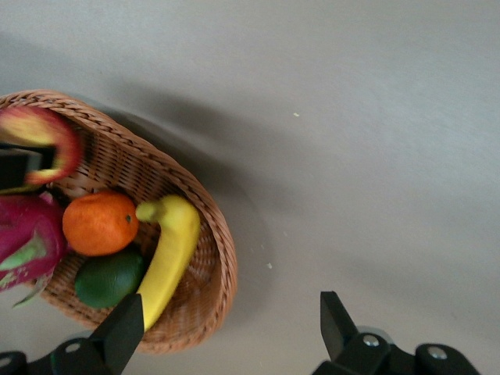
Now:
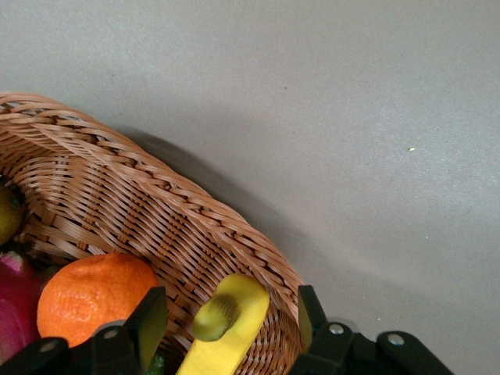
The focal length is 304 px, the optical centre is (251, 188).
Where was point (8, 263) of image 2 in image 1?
[44, 198]
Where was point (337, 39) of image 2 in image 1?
[242, 41]
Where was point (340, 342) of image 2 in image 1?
on the gripper
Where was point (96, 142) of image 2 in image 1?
[87, 117]
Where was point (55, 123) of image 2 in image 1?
[64, 106]
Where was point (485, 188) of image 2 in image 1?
[348, 139]
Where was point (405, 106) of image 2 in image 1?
[290, 85]
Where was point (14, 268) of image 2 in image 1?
[48, 201]
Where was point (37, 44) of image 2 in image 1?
[51, 54]
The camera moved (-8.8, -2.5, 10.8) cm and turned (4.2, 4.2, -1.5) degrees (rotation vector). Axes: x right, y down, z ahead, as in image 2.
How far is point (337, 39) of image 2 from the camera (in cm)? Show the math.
Same point in image 1: (242, 41)
Lens distortion: small
Corrected for the turn = (242, 41) rotated by (-4.2, -4.2, 1.5) degrees = (224, 67)
Disparity in x = 224 - 337 = -113 px
Pixels from centre = 224 - 251 = -27 px
Depth = (focal length * move right - pixels from centre * move ahead) / disparity = (304 * (-8.8) - (-27) * 10.8) / (-113) = (-2675.2 - (-291.6)) / (-113) = -2383.6 / (-113) = 21.1 cm
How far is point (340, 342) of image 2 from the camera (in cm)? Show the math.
Same point in image 1: it moves with the camera, so can't triangulate
Depth ≈ 10.3 cm
